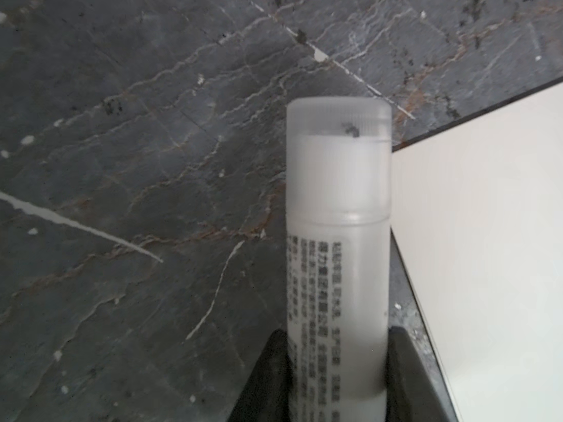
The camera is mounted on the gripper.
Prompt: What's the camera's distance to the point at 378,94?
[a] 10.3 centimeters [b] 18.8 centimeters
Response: a

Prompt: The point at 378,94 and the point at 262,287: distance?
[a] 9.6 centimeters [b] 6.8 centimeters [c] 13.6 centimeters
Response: b

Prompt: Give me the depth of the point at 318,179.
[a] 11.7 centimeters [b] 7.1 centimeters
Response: b

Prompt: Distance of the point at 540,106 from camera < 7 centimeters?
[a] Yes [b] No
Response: b

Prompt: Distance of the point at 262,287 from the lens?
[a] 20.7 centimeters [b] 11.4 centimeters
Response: b

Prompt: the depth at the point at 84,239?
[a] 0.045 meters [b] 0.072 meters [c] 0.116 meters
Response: c

